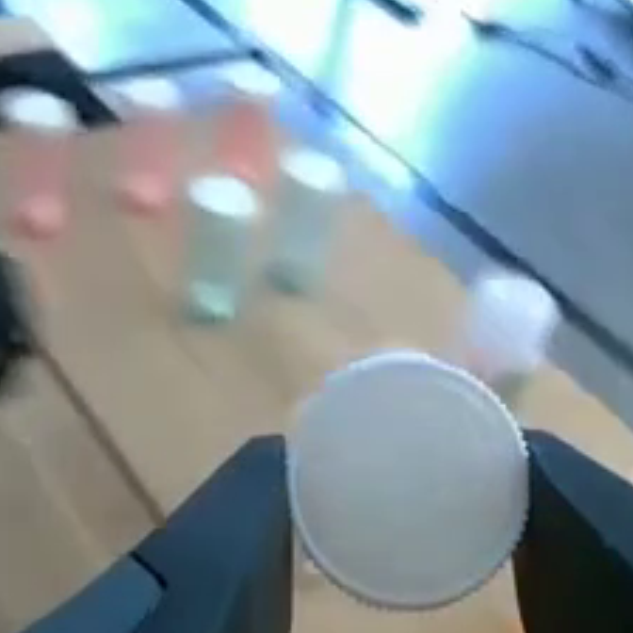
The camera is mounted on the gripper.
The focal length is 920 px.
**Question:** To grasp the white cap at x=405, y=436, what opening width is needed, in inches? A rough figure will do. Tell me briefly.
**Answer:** For the white cap at x=405, y=436, the width is 1 in.

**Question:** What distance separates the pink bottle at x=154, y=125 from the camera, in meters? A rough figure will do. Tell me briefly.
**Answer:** The distance from the camera to the pink bottle at x=154, y=125 is 0.43 m.

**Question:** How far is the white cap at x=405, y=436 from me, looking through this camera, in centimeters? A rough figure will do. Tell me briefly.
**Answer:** The white cap at x=405, y=436 lies at roughly 10 cm from the camera.

